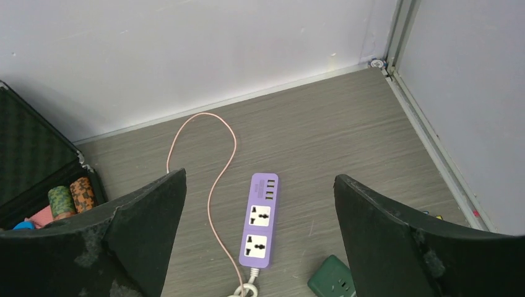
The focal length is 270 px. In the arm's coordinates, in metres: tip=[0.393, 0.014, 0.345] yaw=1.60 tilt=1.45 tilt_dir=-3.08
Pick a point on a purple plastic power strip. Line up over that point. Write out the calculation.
Purple plastic power strip: at (263, 197)
Where the gripper would land: (304, 269)
Gap right in the image ≈ -0.060 m
Gap up in the image ≈ 0.112 m
Image right, in the arm's axes = (cos(yaw), sin(yaw)) = (cos(1.60), sin(1.60)) = (-0.029, 1.000)
Image up, in the arm's axes = (-sin(yaw), cos(yaw)) = (-1.000, -0.029)
Move = gap right × image right + gap up × image up = -0.060 × (-0.029, 1.000) + 0.112 × (-1.000, -0.029) = (-0.110, -0.063) m
New position = tip + move = (0.393, 0.014) + (-0.110, -0.063) = (0.283, -0.049) m
Length of the move = √((-0.110)² + (-0.063)²) = 0.127 m
Already lined up (within 0.02 m)? 0.127 ≥ 0.02, so no
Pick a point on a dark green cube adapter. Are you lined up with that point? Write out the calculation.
Dark green cube adapter: at (330, 283)
Where the gripper would land: (304, 269)
Gap right in the image ≈ 0.038 m
Gap up in the image ≈ -0.025 m
Image right, in the arm's axes = (cos(yaw), sin(yaw)) = (cos(1.60), sin(1.60)) = (-0.029, 1.000)
Image up, in the arm's axes = (-sin(yaw), cos(yaw)) = (-1.000, -0.029)
Move = gap right × image right + gap up × image up = 0.038 × (-0.029, 1.000) + (-0.025) × (-1.000, -0.029) = (0.024, 0.039) m
New position = tip + move = (0.393, 0.014) + (0.024, 0.039) = (0.417, 0.053) m
Length of the move = √(0.024² + 0.039²) = 0.046 m
Lined up (within 0.02 m)? 0.046 ≥ 0.02, so no
